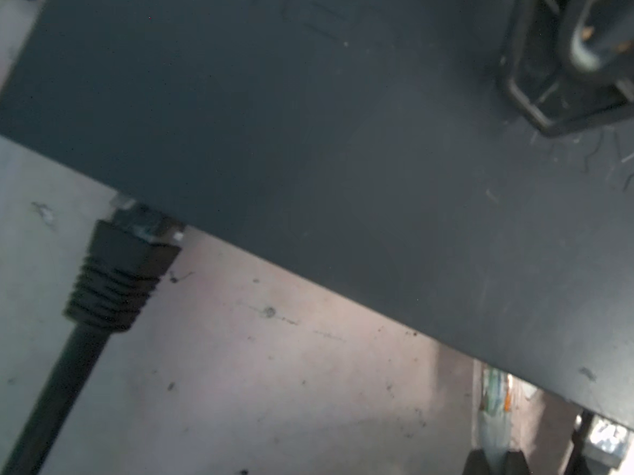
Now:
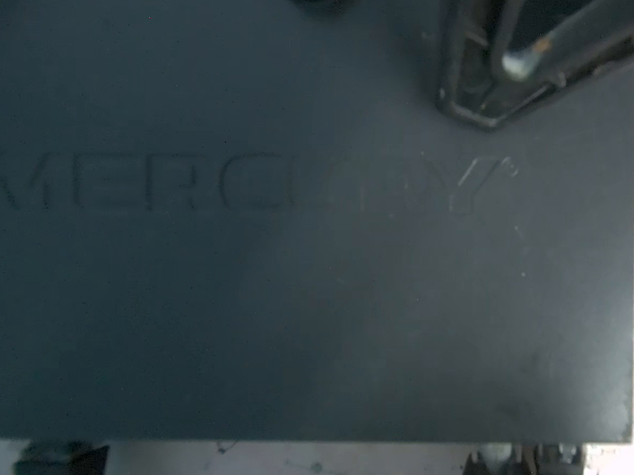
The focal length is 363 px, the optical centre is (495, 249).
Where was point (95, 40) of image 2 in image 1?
out of view
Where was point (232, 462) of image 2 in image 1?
[181, 290]
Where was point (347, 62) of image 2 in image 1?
out of view
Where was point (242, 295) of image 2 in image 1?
[221, 94]
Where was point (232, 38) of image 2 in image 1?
out of view
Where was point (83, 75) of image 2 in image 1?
out of view
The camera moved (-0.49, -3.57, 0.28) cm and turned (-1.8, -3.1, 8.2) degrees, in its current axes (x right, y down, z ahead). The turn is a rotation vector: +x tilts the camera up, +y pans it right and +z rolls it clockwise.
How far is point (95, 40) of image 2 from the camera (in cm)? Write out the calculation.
Match in image 1: out of view, so can't triangulate
Depth by eye ≈ 8.0 cm
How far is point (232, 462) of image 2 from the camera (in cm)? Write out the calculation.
Match in image 1: (181, 290)
Lens distortion: small, but non-square pixels can throw off triangulation
Depth by eye ≈ 9.9 cm
